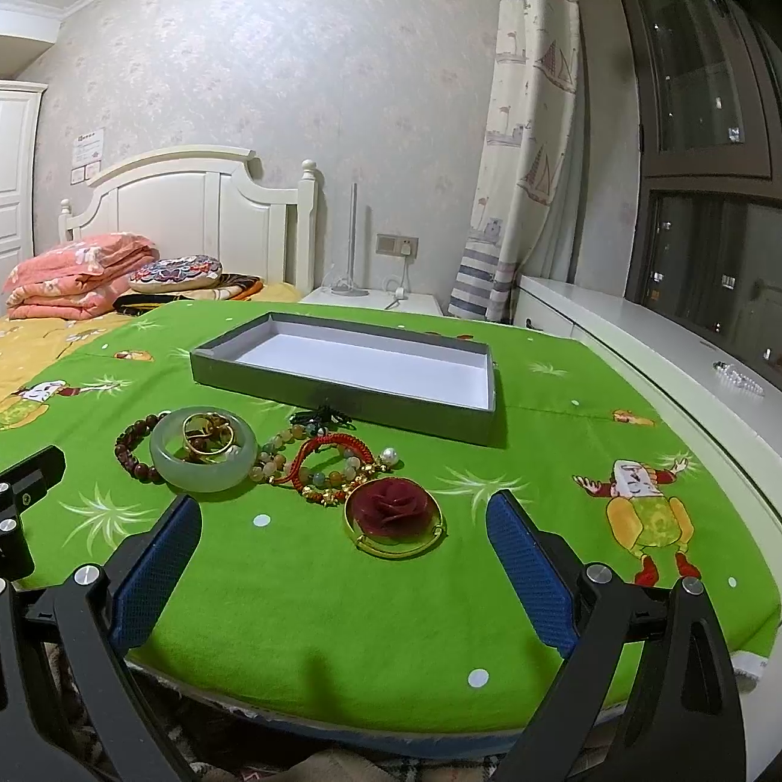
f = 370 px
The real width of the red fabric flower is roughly 0.051 meters.
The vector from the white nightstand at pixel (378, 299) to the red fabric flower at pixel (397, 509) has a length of 1.273 meters.
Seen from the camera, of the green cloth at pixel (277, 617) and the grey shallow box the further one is the grey shallow box.
